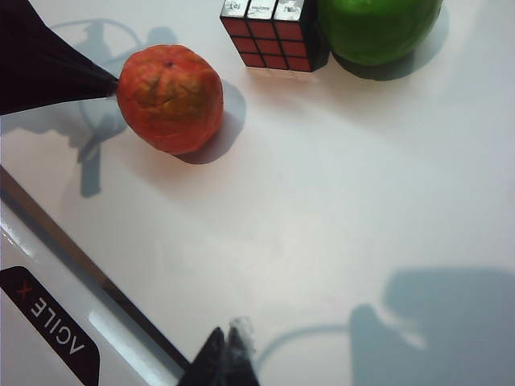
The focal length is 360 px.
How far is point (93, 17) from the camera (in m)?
0.36
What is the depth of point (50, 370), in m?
0.27
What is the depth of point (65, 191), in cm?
32.0
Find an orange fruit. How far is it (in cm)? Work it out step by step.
Location: (170, 96)
Edges: (140, 137), (201, 57)
Size in the image = sqrt((201 - 140)^2 + (137 - 57)^2) = 101 px
True size ≈ 6.8 cm
Depth = focal length * true size / size in the image = 360 * 6.8 / 101 = 24.2 cm
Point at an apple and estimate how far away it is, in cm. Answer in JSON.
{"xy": [378, 27], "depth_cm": 21.4}
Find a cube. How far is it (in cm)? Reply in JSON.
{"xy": [273, 36], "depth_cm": 25.1}
